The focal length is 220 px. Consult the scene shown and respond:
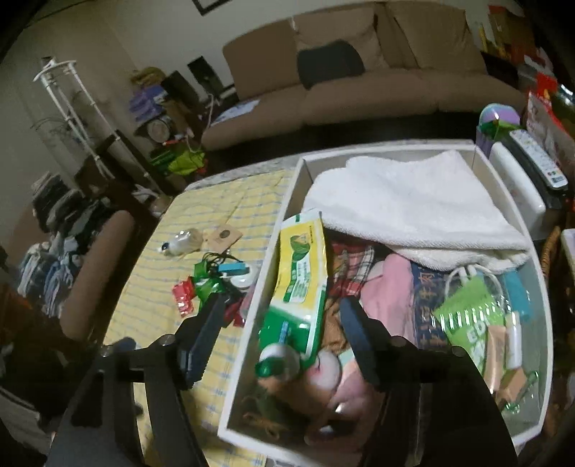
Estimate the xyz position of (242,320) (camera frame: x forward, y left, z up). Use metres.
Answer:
(0.319, 0.062, -0.124)

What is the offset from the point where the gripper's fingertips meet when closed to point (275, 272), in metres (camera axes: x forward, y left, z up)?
(0.114, 0.009, -0.001)

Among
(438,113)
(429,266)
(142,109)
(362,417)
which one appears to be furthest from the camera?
(142,109)

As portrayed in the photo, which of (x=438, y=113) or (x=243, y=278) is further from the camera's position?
(x=438, y=113)

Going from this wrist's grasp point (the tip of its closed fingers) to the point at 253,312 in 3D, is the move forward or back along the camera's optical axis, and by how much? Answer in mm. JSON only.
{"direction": "forward", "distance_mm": 81}

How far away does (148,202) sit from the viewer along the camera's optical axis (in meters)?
1.268

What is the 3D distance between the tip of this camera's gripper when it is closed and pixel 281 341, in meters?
0.075

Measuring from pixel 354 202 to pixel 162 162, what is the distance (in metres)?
1.708

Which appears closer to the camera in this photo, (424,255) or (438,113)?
(424,255)

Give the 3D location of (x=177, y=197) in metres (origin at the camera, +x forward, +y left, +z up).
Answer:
(0.698, 0.362, 0.144)

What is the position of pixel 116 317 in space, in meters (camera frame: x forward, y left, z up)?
(0.447, 0.447, -0.209)

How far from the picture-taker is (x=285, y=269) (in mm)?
240

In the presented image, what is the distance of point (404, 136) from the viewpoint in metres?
0.790

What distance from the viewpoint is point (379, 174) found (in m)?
0.275

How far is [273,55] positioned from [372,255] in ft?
4.834

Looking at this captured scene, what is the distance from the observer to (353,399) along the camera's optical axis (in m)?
0.143

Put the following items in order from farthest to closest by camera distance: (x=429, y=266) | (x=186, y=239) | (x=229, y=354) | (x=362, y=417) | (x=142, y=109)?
1. (x=142, y=109)
2. (x=186, y=239)
3. (x=229, y=354)
4. (x=429, y=266)
5. (x=362, y=417)

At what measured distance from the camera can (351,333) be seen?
0.313 feet

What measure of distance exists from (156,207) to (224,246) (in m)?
1.064

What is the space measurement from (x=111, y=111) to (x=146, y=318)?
187.5cm

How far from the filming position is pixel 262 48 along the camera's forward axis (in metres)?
1.058

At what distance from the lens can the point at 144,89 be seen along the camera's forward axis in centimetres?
128.3

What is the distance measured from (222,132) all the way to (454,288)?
1.195m

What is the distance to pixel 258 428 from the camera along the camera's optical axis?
146mm

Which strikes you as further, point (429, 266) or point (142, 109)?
point (142, 109)

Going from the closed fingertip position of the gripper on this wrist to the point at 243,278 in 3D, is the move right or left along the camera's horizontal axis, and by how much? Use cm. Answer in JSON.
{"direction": "left", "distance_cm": 6.6}

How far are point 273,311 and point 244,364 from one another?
59 millimetres
